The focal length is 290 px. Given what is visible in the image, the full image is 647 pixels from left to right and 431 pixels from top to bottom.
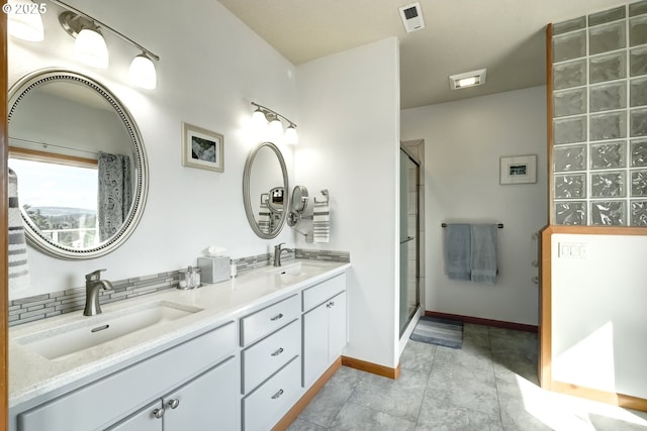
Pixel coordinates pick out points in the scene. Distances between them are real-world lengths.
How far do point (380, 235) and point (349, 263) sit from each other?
1.12 ft

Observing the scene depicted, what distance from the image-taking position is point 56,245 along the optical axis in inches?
44.3

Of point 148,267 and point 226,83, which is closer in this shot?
point 148,267

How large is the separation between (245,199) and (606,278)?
8.08ft

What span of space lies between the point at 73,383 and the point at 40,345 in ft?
1.27

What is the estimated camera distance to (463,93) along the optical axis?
3203 millimetres

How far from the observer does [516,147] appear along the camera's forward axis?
3150 millimetres

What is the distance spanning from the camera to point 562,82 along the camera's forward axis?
2.01 meters

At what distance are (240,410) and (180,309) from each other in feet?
1.71

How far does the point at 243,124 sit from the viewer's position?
2.03 meters

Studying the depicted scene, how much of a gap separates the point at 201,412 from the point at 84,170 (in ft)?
3.62

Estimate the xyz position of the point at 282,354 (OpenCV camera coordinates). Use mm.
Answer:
(-222, 758, 1570)

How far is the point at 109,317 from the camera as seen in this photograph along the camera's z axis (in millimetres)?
1172

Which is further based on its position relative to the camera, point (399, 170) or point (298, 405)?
point (399, 170)

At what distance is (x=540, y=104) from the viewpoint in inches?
120

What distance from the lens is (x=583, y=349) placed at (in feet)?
6.42

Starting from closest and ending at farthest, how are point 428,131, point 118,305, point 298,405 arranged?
point 118,305, point 298,405, point 428,131

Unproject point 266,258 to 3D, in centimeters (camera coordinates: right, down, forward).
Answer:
(-44, 34, 224)

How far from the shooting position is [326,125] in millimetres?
2471

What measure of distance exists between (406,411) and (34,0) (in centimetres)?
273

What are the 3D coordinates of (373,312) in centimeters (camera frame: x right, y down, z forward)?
(40, 77, 229)

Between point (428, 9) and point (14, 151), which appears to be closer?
point (14, 151)

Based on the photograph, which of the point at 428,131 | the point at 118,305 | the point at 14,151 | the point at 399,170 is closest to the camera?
the point at 14,151
